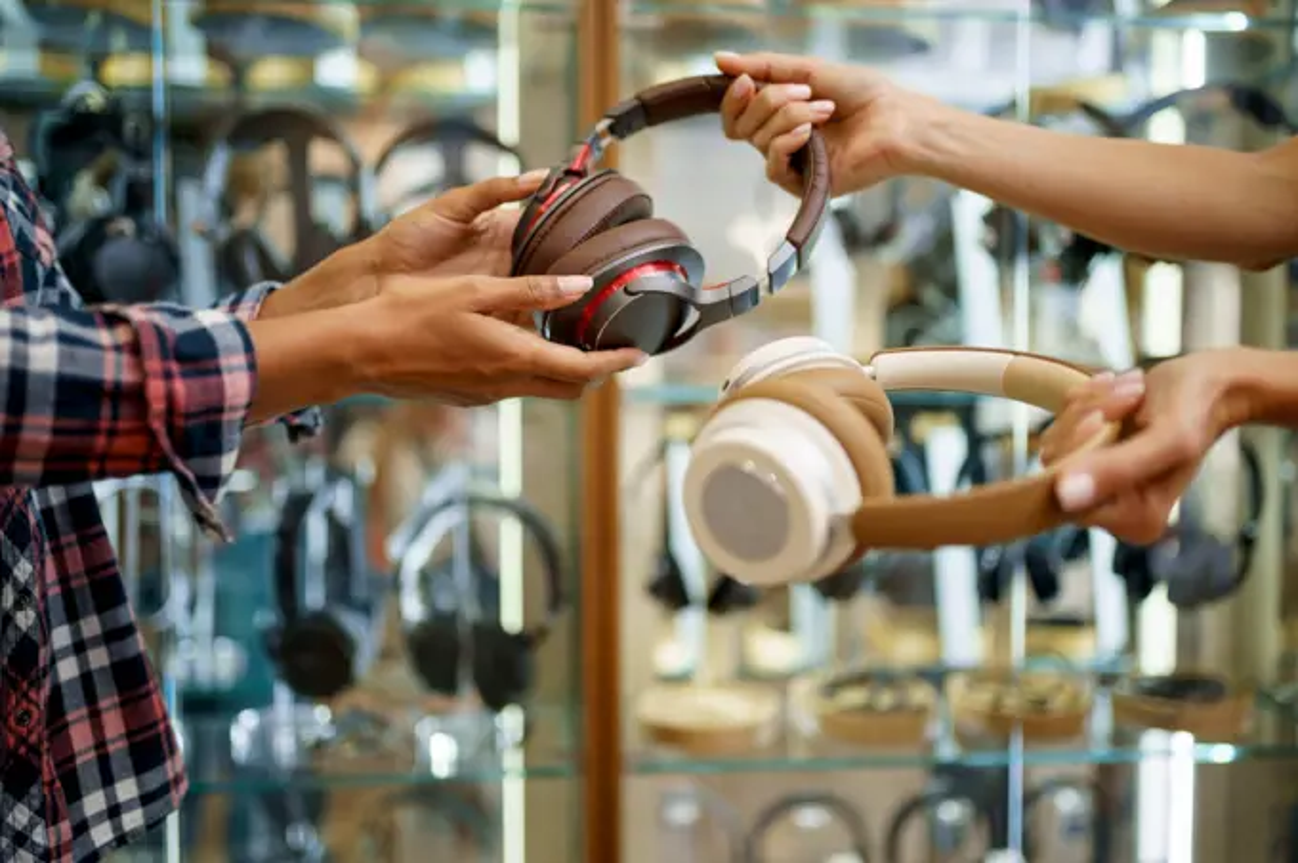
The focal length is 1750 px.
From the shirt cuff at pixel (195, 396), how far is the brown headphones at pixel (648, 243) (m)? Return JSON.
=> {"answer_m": 0.238}
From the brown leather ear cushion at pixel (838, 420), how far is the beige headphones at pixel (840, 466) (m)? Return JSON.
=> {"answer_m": 0.019}
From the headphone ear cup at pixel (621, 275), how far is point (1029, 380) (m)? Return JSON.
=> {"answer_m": 0.210}
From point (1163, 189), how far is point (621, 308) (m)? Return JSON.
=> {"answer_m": 0.406}
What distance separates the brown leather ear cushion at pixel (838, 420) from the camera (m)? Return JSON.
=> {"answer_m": 0.729}
